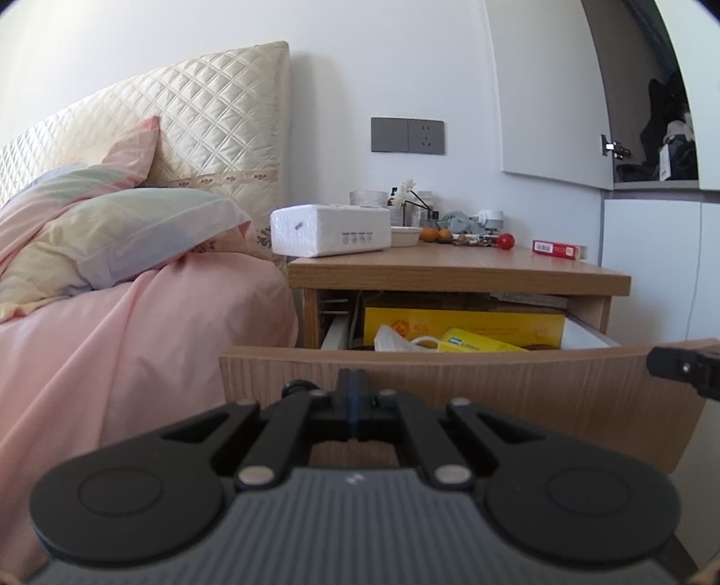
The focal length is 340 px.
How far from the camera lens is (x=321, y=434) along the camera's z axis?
9.8cm

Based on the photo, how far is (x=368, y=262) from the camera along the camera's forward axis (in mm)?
344

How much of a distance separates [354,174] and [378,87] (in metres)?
0.23

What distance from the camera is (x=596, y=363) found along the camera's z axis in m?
0.15

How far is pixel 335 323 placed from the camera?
0.38m

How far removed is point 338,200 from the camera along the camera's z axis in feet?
2.47

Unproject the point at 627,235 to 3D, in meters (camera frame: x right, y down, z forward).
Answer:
(0.678, -0.160, 0.620)

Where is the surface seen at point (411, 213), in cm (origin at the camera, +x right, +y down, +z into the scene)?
(12.0, -18.7, 70.6)

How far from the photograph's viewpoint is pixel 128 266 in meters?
0.32

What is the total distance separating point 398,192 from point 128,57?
0.95m

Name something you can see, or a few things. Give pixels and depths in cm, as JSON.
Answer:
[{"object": "red cigarette box", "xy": [558, 249], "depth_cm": 45.7}]

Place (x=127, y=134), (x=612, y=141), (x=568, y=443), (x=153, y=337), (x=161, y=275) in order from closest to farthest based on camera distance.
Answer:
(x=568, y=443) → (x=153, y=337) → (x=161, y=275) → (x=127, y=134) → (x=612, y=141)

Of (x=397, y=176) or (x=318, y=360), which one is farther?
(x=397, y=176)

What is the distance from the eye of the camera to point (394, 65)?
2.177ft

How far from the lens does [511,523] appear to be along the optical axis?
4.2 cm

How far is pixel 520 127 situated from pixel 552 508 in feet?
2.81

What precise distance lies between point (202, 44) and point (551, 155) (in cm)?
97.8

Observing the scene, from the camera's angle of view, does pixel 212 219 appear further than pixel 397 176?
No
